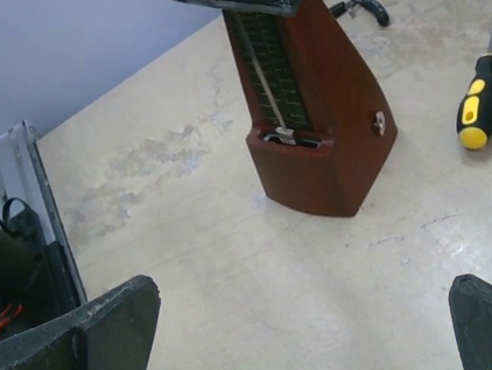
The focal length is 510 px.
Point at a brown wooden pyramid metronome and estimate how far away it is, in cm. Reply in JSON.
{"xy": [322, 137], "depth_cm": 36.8}
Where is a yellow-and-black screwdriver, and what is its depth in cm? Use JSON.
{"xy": [479, 104], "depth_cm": 39.0}
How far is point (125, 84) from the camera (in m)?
0.66
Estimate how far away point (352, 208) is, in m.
0.40
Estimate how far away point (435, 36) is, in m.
0.50
